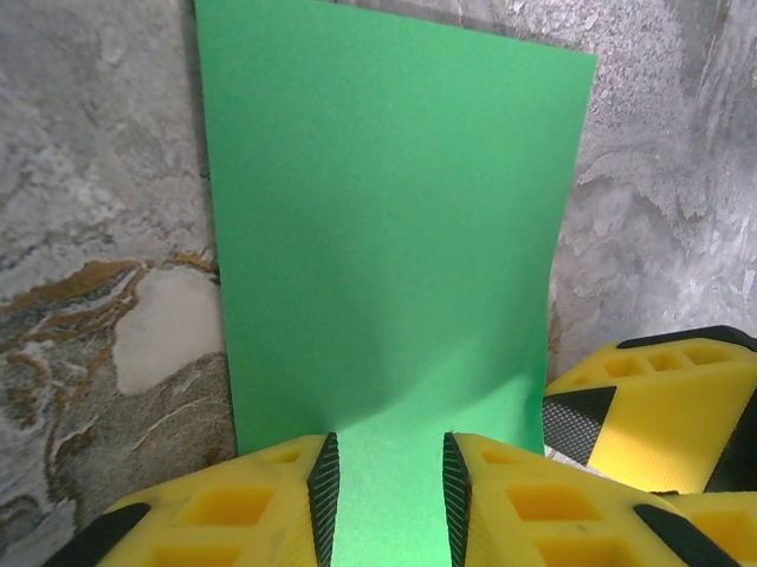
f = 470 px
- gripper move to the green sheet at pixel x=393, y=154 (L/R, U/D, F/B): 0 centimeters right / 6 centimeters up / 2 centimeters forward
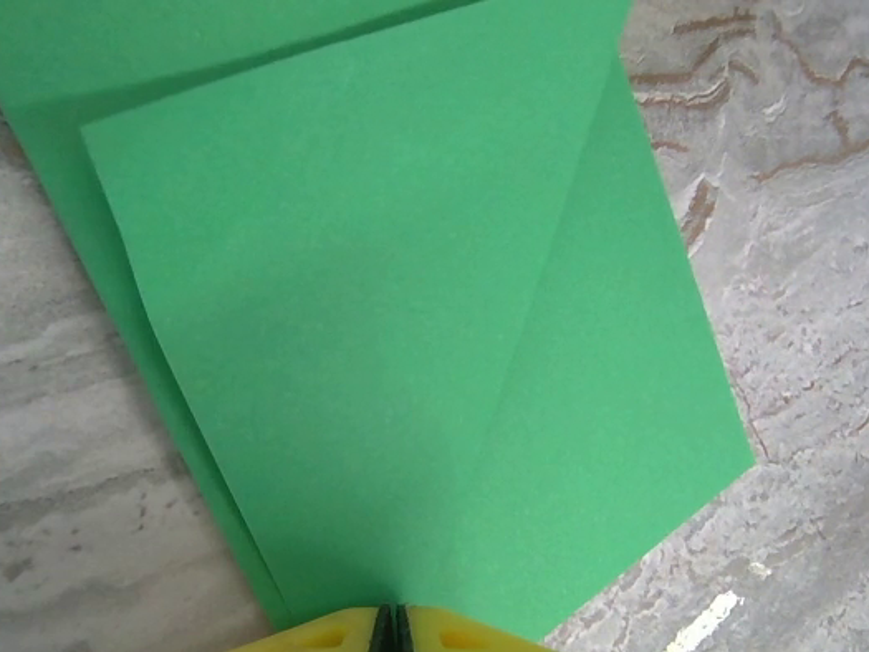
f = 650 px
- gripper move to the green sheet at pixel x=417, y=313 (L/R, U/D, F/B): 0 centimeters right / 4 centimeters up / 2 centimeters forward
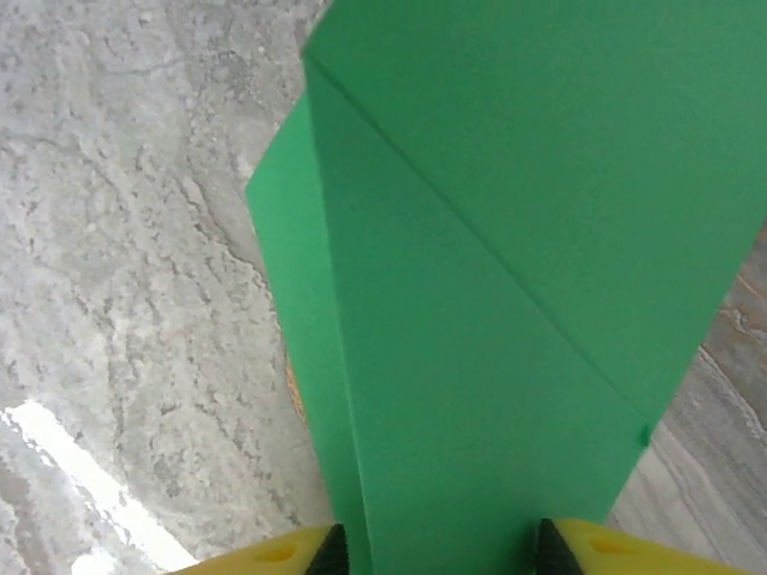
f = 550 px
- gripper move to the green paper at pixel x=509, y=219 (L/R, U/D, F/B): 1 centimeter right / 5 centimeters up / 1 centimeter forward
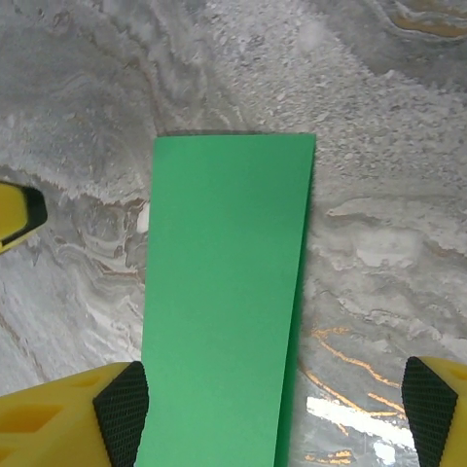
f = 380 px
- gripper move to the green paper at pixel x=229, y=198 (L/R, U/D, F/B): 2 centimeters left / 1 centimeter up / 10 centimeters forward
